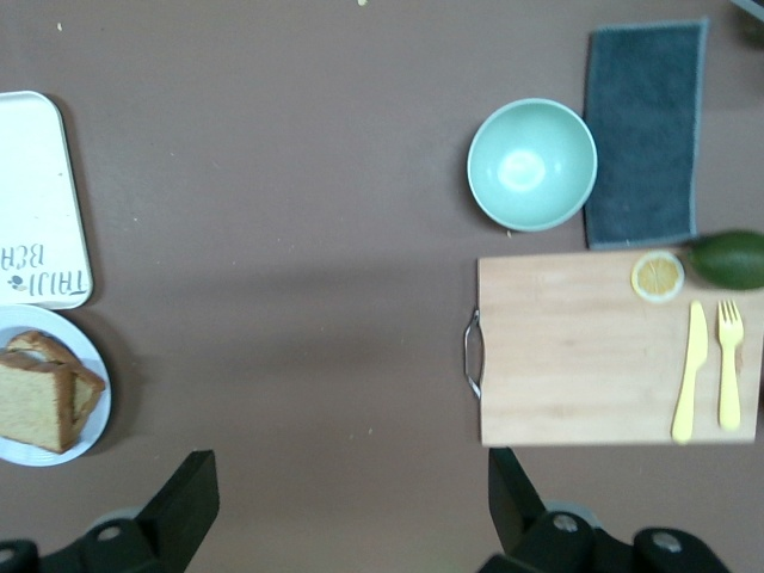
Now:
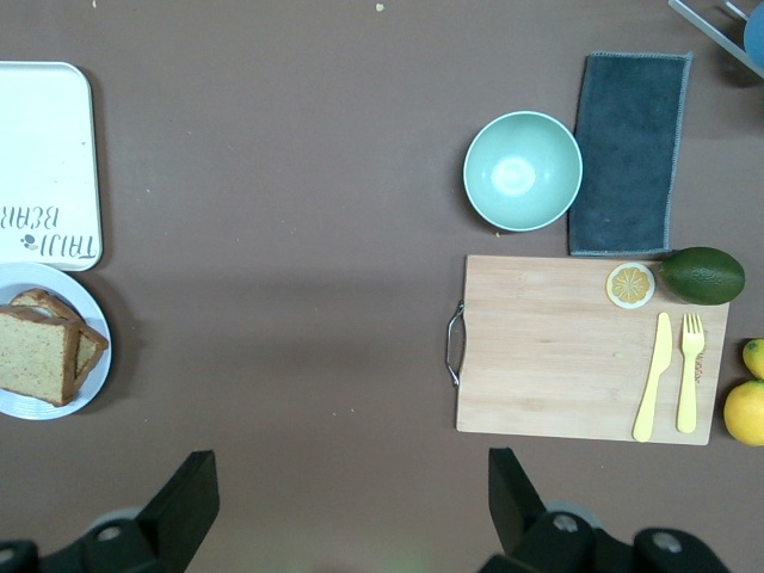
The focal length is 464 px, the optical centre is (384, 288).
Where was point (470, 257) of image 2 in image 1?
[482, 260]
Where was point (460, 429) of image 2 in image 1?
[485, 441]
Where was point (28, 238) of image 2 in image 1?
[15, 279]
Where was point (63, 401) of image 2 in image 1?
[63, 449]
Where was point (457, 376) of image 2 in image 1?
[478, 387]
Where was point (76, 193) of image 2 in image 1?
[60, 228]
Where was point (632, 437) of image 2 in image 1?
[671, 437]
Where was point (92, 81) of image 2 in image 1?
[62, 108]
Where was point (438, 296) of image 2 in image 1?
[451, 305]
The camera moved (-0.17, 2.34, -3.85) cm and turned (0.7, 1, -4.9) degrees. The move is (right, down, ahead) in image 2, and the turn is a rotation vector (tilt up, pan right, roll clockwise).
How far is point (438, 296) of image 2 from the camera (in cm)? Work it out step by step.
Same point in image 1: (451, 305)
Lens distortion: small
Corrected for the turn = (451, 305) rotated by (-0.7, -1, 4.9) degrees = (441, 316)
Disparity in y = 316 − 296 = 20 px
Pixels from centre = 316 − 288 = 28 px
Depth = (focal length × move down − pixels from centre × move ahead) ÷ disparity = (464 × 2.34 − 28 × (-3.85)) ÷ 20 = (1085.76 − (-107.8)) ÷ 20 = 1193.56 ÷ 20 = 59.7 cm
